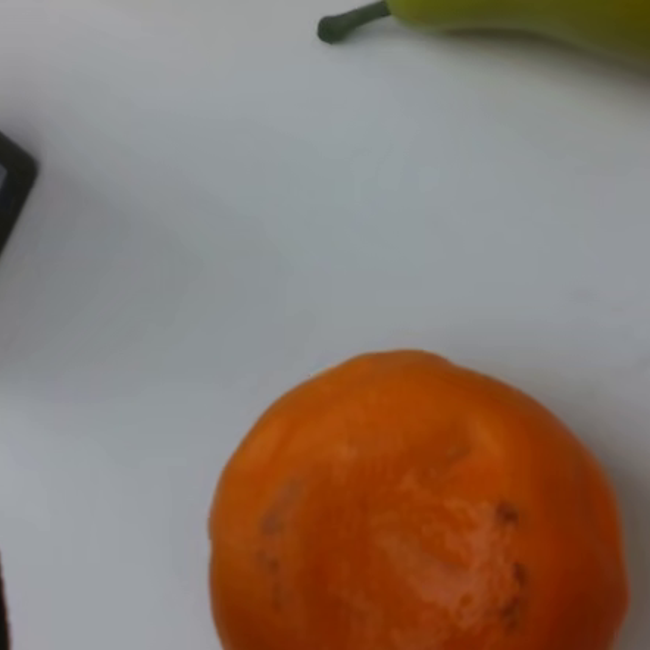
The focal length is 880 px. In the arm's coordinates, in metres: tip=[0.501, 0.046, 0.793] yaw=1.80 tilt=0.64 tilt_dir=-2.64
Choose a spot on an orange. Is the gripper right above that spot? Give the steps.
Orange: pixel (421, 531)
Where the gripper would land: (384, 583)
Gap right in the image ~ 0.006 m
Gap up in the image ~ 0.008 m
Image right, in the arm's axes = (cos(yaw), sin(yaw)) = (cos(1.80), sin(1.80)) = (-0.227, 0.974)
Image up, in the arm's axes = (-sin(yaw), cos(yaw)) = (-0.974, -0.227)
Move = gap right * image right + gap up * image up = 0.006 * (-0.227, 0.974) + 0.008 * (-0.974, -0.227) = (-0.009, 0.004) m
New position = tip + move = (0.501, 0.046) + (-0.009, 0.004) = (0.492, 0.050) m
Length of the move = sqrt((-0.009)**2 + 0.004**2) = 0.010 m
Lined up (within 0.02 m)? 0.010 < 0.02, so yes
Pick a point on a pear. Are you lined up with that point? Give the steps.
Pear: pixel (613, 27)
Where the gripper would land: (384, 583)
Gap right in the image ~ 0.041 m
Gap up in the image ~ 0.097 m
Image right, in the arm's axes = (cos(yaw), sin(yaw)) = (cos(1.80), sin(1.80)) = (-0.227, 0.974)
Image up, in the arm's axes = (-sin(yaw), cos(yaw)) = (-0.974, -0.227)
Move = gap right * image right + gap up * image up = 0.041 * (-0.227, 0.974) + 0.097 * (-0.974, -0.227) = (-0.104, 0.018) m
New position = tip + move = (0.501, 0.046) + (-0.104, 0.018) = (0.397, 0.064) m
Length of the move = sqrt((-0.104)**2 + 0.018**2) = 0.106 m
Lined up (within 0.02 m)? 0.106 >= 0.02, so no
